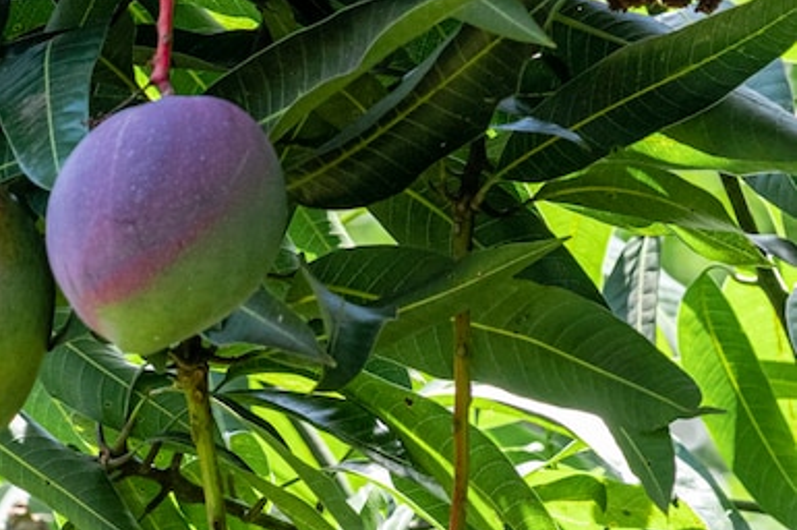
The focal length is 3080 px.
**Question:** Tell me the distance from the viewpoint to the drooping leaf seen at (x=48, y=100).
**Answer:** It's 1.23 meters away.

**Question:** What's the camera's distance to the green leaf seen at (x=570, y=367)?
**Answer:** 1.39 meters or so.

**Question:** Where along the depth axis is the point at (x=317, y=493), counting from the camera?
**Answer:** Estimated at 1.52 meters.

